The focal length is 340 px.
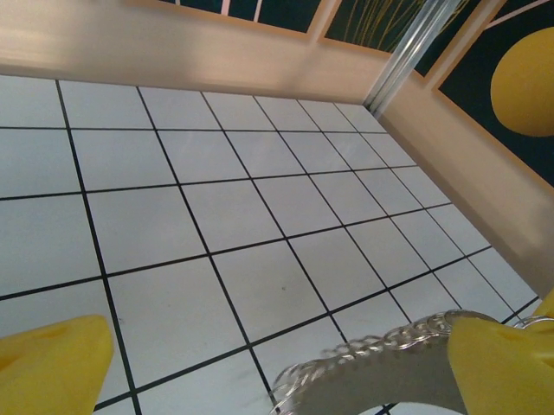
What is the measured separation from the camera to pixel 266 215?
16.68 inches

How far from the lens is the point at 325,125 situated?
64.4 cm

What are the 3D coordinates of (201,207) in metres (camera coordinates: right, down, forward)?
(-0.085, -0.002, 0.392)

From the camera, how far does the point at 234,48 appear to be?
0.556 meters

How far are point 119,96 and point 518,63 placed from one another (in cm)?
66.7

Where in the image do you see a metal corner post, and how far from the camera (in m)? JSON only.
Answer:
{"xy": [407, 53], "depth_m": 0.739}

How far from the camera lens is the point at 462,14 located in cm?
66.3

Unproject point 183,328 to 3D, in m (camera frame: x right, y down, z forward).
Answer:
(-0.079, 0.103, 0.294)

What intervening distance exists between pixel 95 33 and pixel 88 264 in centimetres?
32.2

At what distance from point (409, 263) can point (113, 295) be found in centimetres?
36.9

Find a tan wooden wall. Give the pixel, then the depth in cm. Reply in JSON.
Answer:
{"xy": [216, 53], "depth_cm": 54.6}

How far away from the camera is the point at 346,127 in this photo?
0.673m

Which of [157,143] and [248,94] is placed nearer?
[157,143]

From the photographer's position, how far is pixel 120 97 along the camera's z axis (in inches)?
18.33

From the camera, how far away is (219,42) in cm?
53.5

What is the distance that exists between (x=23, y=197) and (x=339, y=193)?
388mm

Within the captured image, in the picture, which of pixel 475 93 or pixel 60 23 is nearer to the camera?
pixel 60 23

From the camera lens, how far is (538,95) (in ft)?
1.913

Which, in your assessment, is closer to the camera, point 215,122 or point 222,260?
point 222,260
